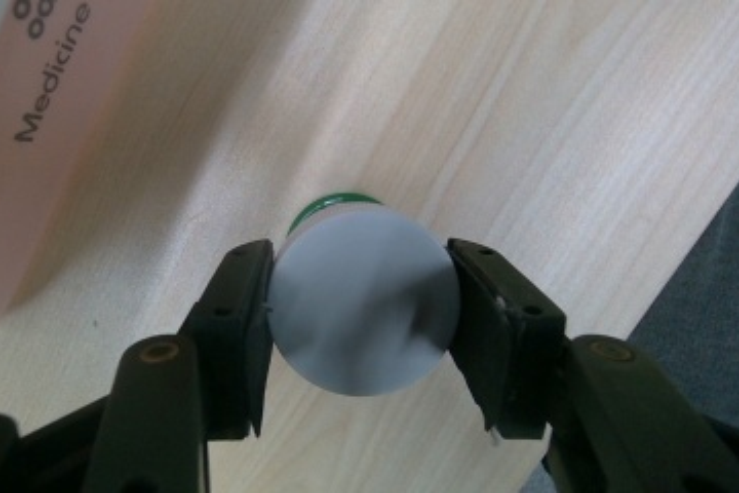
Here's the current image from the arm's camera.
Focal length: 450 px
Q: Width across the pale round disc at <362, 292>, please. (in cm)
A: roughly 3.7 cm
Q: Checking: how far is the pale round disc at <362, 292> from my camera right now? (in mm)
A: roughly 87 mm
